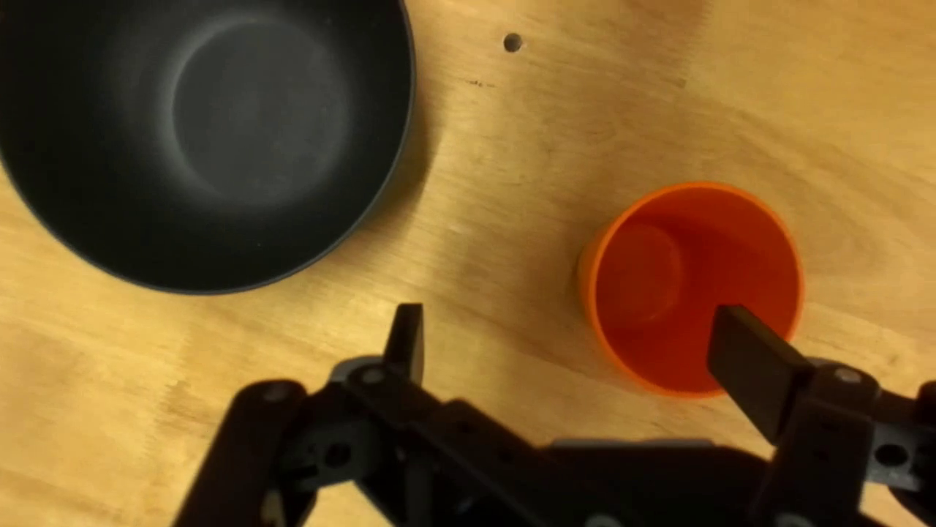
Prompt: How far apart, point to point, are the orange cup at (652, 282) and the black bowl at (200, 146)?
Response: ~241 mm.

